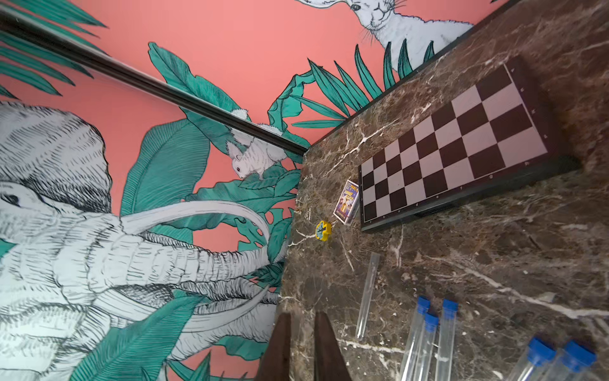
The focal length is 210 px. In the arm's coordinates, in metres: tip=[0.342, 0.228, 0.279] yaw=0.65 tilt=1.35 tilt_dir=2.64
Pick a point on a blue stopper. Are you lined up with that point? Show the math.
Blue stopper: at (542, 353)
Where the gripper would land if lowered straight down: (556, 345)
Gap right in the image: about -0.009 m
Gap up in the image: about -0.006 m
Image right, in the arm's axes = (cos(yaw), sin(yaw)) = (cos(0.65), sin(0.65)) = (0.796, 0.605)
Image up, in the arm's axes = (-sin(yaw), cos(yaw)) = (-0.605, 0.796)
Move = gap right * image right + gap up * image up = -0.009 * (0.796, 0.605) + (-0.006) * (-0.605, 0.796) = (-0.004, -0.010) m
Target = tip + move = (0.342, 0.228) + (-0.004, -0.010) = (0.338, 0.218) m
Distance to move = sqrt((-0.004)^2 + (-0.010)^2) = 0.011 m
Lined up (within 0.02 m)? 0.011 < 0.02, so yes
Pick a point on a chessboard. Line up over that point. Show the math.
Chessboard: at (489, 144)
Where the gripper would land if lowered straight down: (556, 345)
Gap right in the image: about 0.050 m (measured parallel to the ground, though from here the point appears left of the landing spot)
Gap up in the image: about 0.187 m
Image right, in the arm's axes = (cos(yaw), sin(yaw)) = (cos(0.65), sin(0.65)) = (0.796, 0.605)
Image up, in the arm's axes = (-sin(yaw), cos(yaw)) = (-0.605, 0.796)
Move = gap right * image right + gap up * image up = 0.050 * (0.796, 0.605) + 0.187 * (-0.605, 0.796) = (-0.073, 0.179) m
Target = tip + move = (0.342, 0.228) + (-0.073, 0.179) = (0.269, 0.407) m
Distance to move = sqrt((-0.073)^2 + 0.179^2) = 0.193 m
Lined up already (within 0.02 m)? 0.193 >= 0.02, so no
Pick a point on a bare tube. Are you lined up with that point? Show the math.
Bare tube: at (369, 286)
Where the gripper would land if lowered straight down: (556, 345)
Gap right in the image: about -0.209 m
Gap up in the image: about 0.096 m
Image right, in the arm's axes = (cos(yaw), sin(yaw)) = (cos(0.65), sin(0.65)) = (0.796, 0.605)
Image up, in the arm's axes = (-sin(yaw), cos(yaw)) = (-0.605, 0.796)
Move = gap right * image right + gap up * image up = -0.209 * (0.796, 0.605) + 0.096 * (-0.605, 0.796) = (-0.224, -0.050) m
Target = tip + move = (0.342, 0.228) + (-0.224, -0.050) = (0.118, 0.178) m
Distance to move = sqrt((-0.224)^2 + (-0.050)^2) = 0.230 m
Lined up (within 0.02 m)? 0.230 >= 0.02, so no
